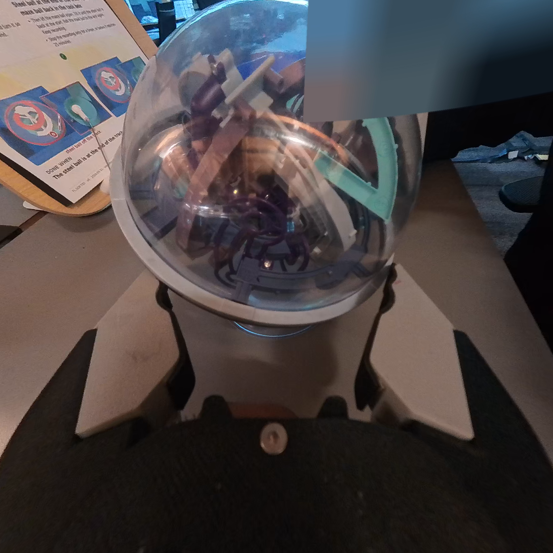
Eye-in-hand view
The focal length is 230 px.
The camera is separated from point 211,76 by 88mm.
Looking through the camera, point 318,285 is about 97mm away.
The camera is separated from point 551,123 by 267mm.
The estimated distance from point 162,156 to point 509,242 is 1678mm.
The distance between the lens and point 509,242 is 1201mm.
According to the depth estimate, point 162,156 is 90mm from the camera.
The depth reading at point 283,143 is 84mm.
